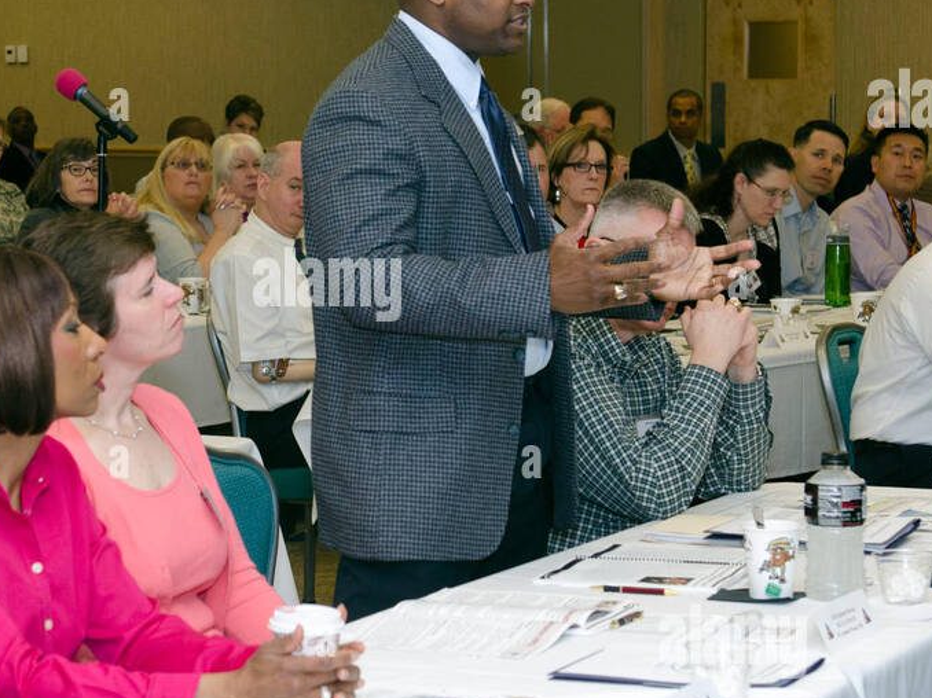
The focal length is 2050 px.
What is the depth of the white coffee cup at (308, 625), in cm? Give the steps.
Endpoints: (268, 626), (344, 626)
Real size ≈ 8.3 cm
Size in the image = 344 − 268 = 76 px
Distance from the camera = focal length × real size / size in the image = 2050 × 8.3 / 76 = 223.9 cm
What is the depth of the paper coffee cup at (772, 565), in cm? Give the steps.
Endpoints: (772, 518), (772, 601)
Real size ≈ 11.3 cm
Size in the image = 601 − 518 = 83 px
Distance from the camera = focal length × real size / size in the image = 2050 × 11.3 / 83 = 279.1 cm
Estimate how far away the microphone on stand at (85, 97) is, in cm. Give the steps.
Endpoints: (59, 72), (130, 143)
Real size ≈ 28.0 cm
Size in the image = √((130 − 59)² + (143 − 72)²) = 100 px
Distance from the camera = focal length × real size / size in the image = 2050 × 28.0 / 100 = 574.0 cm
